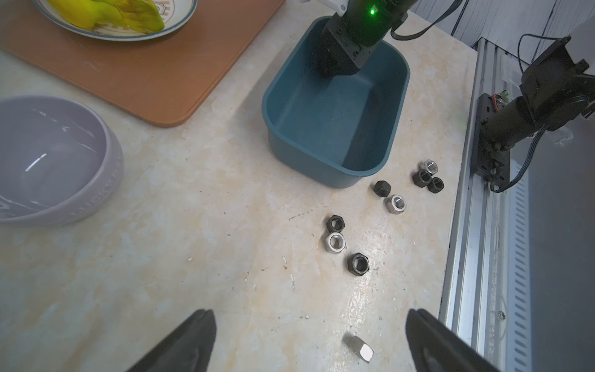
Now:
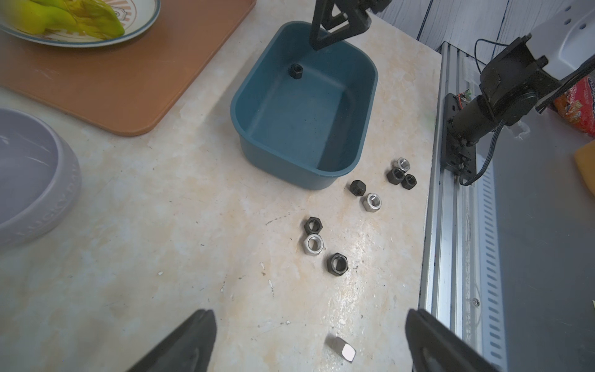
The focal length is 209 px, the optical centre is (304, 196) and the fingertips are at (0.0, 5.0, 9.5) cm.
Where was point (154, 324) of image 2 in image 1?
[182, 306]
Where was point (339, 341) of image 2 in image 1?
[357, 340]
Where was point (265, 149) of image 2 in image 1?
[293, 145]
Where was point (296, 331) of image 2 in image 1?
[315, 326]
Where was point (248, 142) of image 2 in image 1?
[276, 137]
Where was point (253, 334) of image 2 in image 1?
[273, 325]
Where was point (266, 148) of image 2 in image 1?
[293, 143]
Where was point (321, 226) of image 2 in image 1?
[344, 225]
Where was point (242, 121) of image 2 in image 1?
[271, 116]
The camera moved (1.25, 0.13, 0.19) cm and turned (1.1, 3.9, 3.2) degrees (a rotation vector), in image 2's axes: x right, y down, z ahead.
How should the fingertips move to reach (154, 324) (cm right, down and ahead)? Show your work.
Same point in image 1: (182, 306)
Lens distortion: small
Corrected for the turn = (182, 306) rotated by (-1.1, -3.9, -3.2) degrees = (168, 324)
Parallax in x = 168 - 154 = 14 px
Pixels from centre = 168 - 304 = -136 px
Depth = (focal length × move right - pixels from centre × move ahead) / parallax = (209 × 1.25 - (-136) × 0.19) / 14 = (261.25 - (-25.84)) / 14 = 287.09 / 14 = 20.5 cm
Right of the camera ≈ -14.9 cm
Down from the camera ≈ 11.7 cm
From the fingertips = (right, down, depth) - fingertips = (-14.9, 11.7, 20.5) - (0.0, 5.0, 9.5) = (-14.9, 6.7, 11.0) cm
Between the fingers? no
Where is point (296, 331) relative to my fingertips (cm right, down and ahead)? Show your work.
Same point in image 1: (315, 326)
Lens distortion: small
Corrected for the turn = (315, 326) rotated by (-1.1, -3.9, -3.2) degrees = (308, 331)
Parallax in x = 308 - 296 = 12 px
Pixels from centre = 308 - 304 = 4 px
Depth = (focal length × move right - pixels from centre × move ahead) / parallax = (209 × 1.25 - 4 × 0.19) / 12 = (261.25 - 0.76) / 12 = 260.49 / 12 = 21.7 cm
Right of the camera ≈ -0.8 cm
Down from the camera ≈ 13.1 cm
From the fingertips = (right, down, depth) - fingertips = (-0.8, 13.1, 21.7) - (0.0, 5.0, 9.5) = (-0.8, 8.1, 12.2) cm
Between the fingers? no
